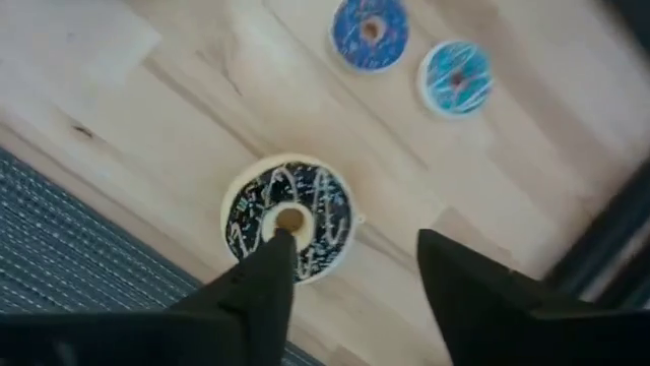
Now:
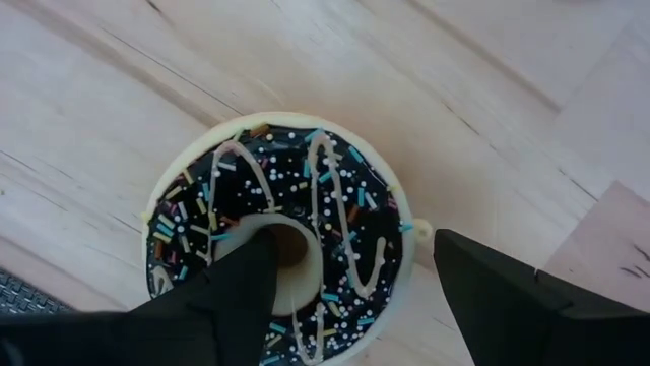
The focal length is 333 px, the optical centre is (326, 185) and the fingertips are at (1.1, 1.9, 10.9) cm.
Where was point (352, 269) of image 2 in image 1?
[328, 232]
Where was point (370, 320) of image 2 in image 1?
[334, 256]
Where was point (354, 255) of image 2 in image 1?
[330, 225]
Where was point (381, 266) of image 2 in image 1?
[341, 231]
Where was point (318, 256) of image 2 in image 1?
[312, 225]
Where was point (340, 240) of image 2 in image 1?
[324, 218]
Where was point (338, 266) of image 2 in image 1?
[322, 230]
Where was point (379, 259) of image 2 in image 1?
[340, 228]
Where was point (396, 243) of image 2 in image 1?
[348, 221]
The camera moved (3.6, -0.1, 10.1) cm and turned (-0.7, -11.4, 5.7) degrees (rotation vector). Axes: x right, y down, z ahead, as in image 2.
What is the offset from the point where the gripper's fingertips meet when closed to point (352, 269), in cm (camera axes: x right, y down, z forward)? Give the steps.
Match in image 1: (328, 232)
Lens distortion: small
Corrected for the turn = (328, 232) rotated by (0.7, 11.4, -5.7) degrees = (400, 225)
Parallax in x = 400 − 352 = 48 px
Pixels from centre = 400 − 326 = 74 px
Depth = (focal length × move right − pixels from centre × move ahead) ÷ parallax = (333 × 3.6 − 74 × 10.1) ÷ 48 = (1198.8 − 747.4) ÷ 48 = 451.4 ÷ 48 = 9.4 cm
Right of the camera = (x − centre x) × depth ÷ focal length = (352 − 326) × 9.4 ÷ 333 = 0.7 cm
Down from the camera = (y − centre y) × depth ÷ focal length = (269 − 185) × 9.4 ÷ 333 = 2.4 cm
Offset = (right, down, depth) − fingertips = (0.7, 2.4, 9.4) − (1.1, 1.9, 10.9) = (-0.4, 0.5, -1.5) cm
Between the fingers? yes
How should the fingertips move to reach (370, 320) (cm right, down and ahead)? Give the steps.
Match in image 1: (334, 256)
Lens distortion: small
Corrected for the turn = (334, 256) rotated by (0.7, 11.4, -5.7) degrees = (408, 249)
Parallax in y = 249 − 320 = -71 px
Pixels from centre = 249 − 185 = 64 px
Depth = (focal length × move down − pixels from centre × move ahead) ÷ parallax = (333 × (-0.1) − 64 × 10.1) ÷ (-71) = (-33.3 − 646.4) ÷ (-71) = -679.7 ÷ (-71) = 9.6 cm
Right of the camera = (x − centre x) × depth ÷ focal length = (370 − 326) × 9.6 ÷ 333 = 1.3 cm
Down from the camera = (y − centre y) × depth ÷ focal length = (320 − 185) × 9.6 ÷ 333 = 3.9 cm
Offset = (right, down, depth) − fingertips = (1.3, 3.9, 9.6) − (1.1, 1.9, 10.9) = (0.2, 2.0, -1.3) cm
Between the fingers? maybe
